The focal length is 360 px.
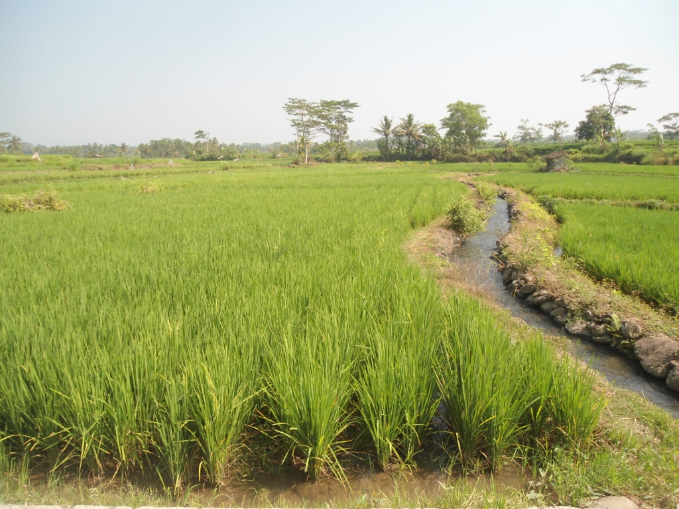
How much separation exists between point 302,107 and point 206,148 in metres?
19.7

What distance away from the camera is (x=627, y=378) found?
10.5ft

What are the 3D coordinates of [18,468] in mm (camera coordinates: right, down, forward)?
(-1600, 1065, 1797)

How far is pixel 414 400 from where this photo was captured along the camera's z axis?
202cm

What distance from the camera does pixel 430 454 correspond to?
2117 millimetres

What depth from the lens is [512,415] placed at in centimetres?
197

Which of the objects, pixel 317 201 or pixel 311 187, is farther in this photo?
pixel 311 187

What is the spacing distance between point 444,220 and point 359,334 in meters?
6.82

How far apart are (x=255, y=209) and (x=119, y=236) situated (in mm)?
3108

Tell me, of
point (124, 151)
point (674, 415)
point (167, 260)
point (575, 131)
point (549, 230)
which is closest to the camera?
point (674, 415)

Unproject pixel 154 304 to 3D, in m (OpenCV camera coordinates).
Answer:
(-1.43, 0.39, 2.80)

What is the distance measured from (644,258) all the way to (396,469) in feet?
15.2

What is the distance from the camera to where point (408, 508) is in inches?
64.9

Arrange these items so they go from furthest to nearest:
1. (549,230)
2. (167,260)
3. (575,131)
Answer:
(575,131) > (549,230) > (167,260)

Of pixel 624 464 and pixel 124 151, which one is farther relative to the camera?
pixel 124 151

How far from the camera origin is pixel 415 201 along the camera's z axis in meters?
9.68

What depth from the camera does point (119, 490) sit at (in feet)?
5.81

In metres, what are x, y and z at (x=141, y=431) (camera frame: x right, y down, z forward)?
(-1.03, 0.92, 1.88)

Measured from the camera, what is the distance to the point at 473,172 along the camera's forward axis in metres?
22.6

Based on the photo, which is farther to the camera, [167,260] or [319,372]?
[167,260]

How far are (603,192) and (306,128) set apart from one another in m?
38.5

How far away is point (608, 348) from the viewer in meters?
3.65

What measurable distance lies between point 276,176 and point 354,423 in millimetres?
18611
